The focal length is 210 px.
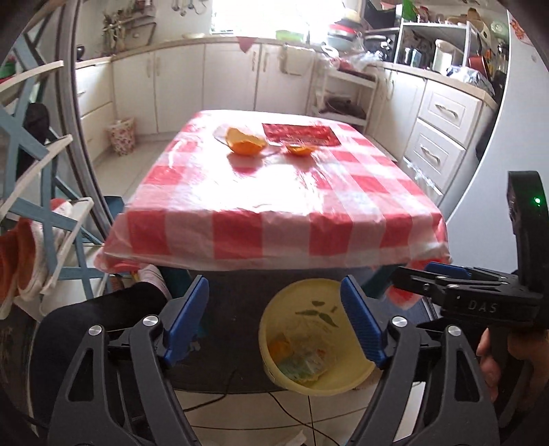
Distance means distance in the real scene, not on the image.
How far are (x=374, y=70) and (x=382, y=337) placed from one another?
1.519 meters

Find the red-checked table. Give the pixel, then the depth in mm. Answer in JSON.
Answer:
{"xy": [275, 185], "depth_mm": 283}

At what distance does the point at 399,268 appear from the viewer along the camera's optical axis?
0.150 metres

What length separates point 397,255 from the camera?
267 millimetres

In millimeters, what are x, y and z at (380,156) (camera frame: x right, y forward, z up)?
(257, 446, 161)

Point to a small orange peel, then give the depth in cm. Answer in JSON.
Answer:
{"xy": [301, 149], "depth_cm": 36.1}

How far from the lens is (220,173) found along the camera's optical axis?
293 millimetres

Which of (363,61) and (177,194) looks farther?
(363,61)

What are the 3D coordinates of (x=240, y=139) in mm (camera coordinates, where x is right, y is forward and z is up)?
(-56, 341, 144)

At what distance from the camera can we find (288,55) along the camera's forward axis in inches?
38.13

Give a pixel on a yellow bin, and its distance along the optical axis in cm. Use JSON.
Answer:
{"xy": [314, 343], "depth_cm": 48.4}

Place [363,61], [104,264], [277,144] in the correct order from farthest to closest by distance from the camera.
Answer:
[363,61], [277,144], [104,264]

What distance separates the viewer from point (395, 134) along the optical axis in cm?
94.3

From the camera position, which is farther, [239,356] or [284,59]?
[284,59]

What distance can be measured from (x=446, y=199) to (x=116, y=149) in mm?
1959

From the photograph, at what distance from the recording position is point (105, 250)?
0.209 meters

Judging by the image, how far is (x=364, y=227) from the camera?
248mm

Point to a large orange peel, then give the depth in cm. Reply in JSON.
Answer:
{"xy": [245, 141], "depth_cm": 32.4}

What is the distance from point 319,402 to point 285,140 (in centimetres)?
61.2

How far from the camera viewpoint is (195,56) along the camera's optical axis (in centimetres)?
98.3

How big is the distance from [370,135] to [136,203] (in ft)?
4.484
